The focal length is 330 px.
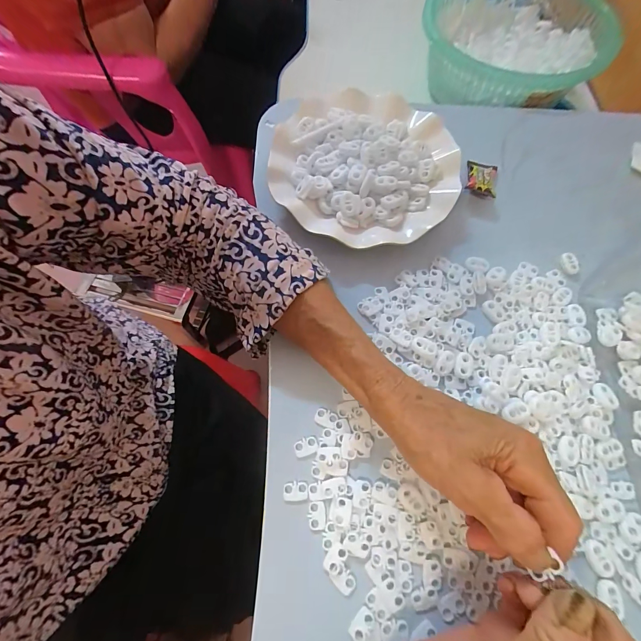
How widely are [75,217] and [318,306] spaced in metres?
0.155

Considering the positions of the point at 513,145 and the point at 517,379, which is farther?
the point at 513,145

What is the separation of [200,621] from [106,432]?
24.1 cm

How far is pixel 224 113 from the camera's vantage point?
1.146 m

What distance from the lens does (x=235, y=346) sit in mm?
1020

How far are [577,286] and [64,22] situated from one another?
819 mm

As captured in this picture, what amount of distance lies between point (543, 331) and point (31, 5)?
852mm

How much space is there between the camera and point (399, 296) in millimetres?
295

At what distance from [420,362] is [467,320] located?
6.2cm

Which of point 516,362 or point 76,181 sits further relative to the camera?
point 516,362

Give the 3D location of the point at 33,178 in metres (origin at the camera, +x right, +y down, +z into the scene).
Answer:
(-0.145, -0.072, 0.165)

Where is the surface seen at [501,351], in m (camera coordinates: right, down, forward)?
(0.155, 0.026, 0.280)

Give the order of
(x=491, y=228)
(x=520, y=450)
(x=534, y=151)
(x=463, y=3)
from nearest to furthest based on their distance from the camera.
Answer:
(x=520, y=450) < (x=491, y=228) < (x=534, y=151) < (x=463, y=3)

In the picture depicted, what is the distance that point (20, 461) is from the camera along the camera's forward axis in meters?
0.207

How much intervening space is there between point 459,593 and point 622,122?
52.6cm

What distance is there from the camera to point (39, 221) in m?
0.173

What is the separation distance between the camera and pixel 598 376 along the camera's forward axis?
0.904 ft

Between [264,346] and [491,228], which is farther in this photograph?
[491,228]

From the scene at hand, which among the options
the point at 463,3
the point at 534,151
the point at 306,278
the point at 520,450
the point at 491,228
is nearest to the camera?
the point at 520,450

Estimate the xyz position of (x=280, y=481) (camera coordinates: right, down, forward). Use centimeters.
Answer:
(-3.0, 12.0, 24.3)

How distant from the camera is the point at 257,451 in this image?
1.312 ft

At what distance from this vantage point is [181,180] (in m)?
0.245

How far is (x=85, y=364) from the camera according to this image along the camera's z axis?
0.270m
